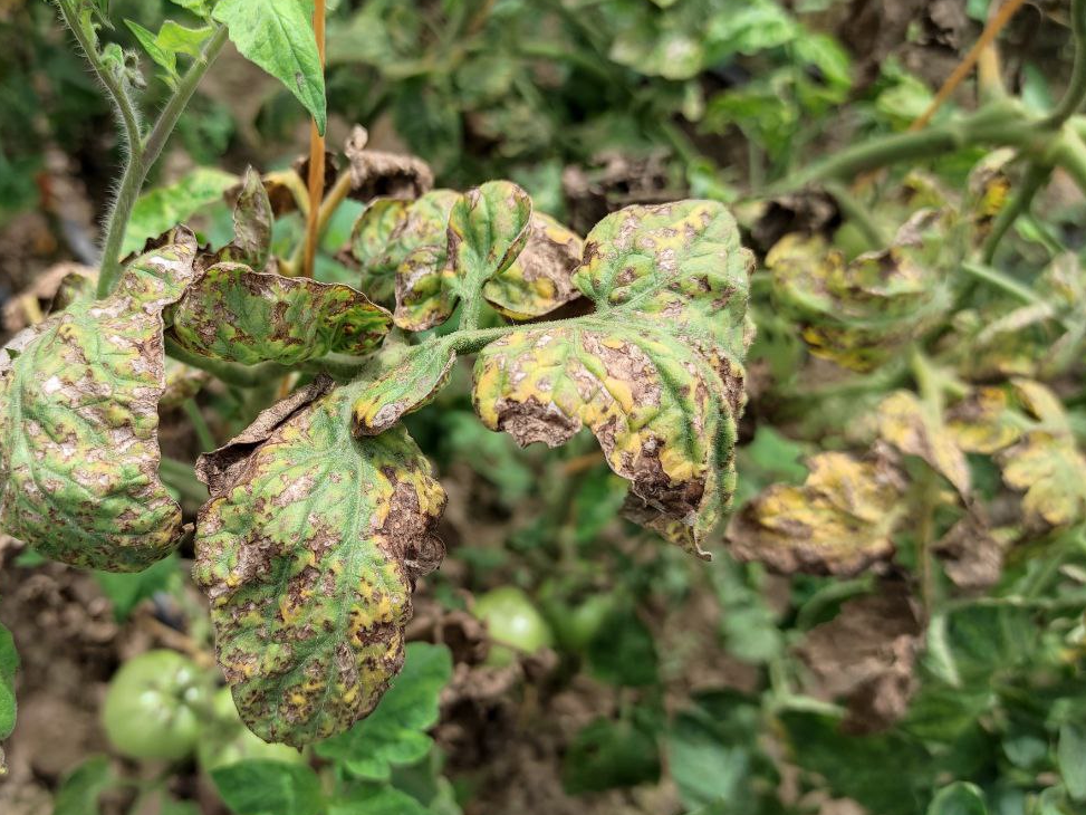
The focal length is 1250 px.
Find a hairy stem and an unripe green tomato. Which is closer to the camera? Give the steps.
Hairy stem: at (150, 156), depth ≈ 26.8 cm
Unripe green tomato: at (155, 706), depth ≈ 46.2 cm
Depths: 26.8 < 46.2
Closer: hairy stem
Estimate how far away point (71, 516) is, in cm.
24.5
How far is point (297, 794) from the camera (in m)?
0.337
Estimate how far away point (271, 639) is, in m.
0.251
